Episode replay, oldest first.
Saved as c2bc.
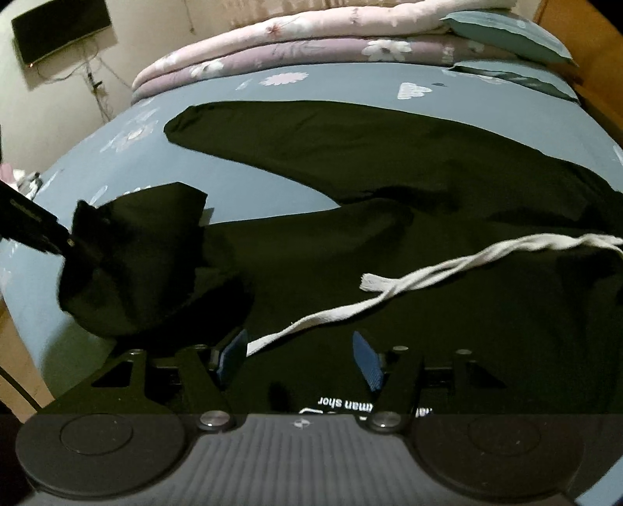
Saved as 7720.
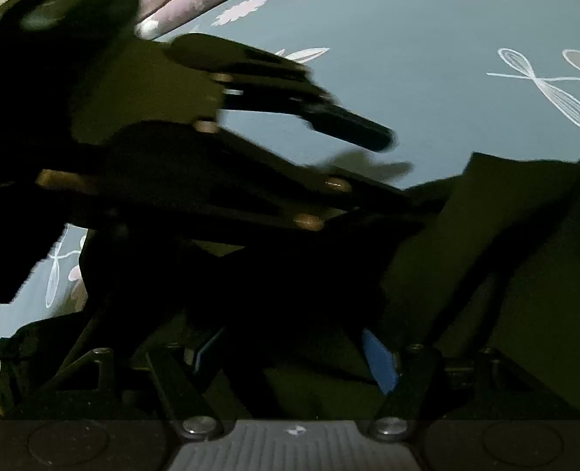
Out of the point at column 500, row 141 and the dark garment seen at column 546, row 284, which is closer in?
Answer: dark garment seen at column 546, row 284
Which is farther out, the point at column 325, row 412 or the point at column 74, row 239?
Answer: point at column 74, row 239
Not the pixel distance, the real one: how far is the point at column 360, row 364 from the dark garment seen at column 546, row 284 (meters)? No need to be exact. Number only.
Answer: 0.09
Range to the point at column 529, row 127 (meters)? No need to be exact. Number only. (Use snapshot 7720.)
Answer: 0.16
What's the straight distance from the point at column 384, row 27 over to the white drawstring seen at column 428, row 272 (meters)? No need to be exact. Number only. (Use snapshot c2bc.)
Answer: 0.93
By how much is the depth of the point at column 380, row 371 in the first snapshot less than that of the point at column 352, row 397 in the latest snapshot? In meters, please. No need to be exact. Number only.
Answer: 0.04
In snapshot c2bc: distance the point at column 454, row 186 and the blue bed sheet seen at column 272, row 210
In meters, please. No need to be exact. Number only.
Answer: 0.20
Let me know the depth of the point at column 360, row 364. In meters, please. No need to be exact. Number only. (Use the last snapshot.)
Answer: 0.13
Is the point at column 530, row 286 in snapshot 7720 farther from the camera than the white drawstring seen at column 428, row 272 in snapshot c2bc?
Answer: no
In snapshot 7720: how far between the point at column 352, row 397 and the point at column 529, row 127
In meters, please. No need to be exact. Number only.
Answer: 0.20
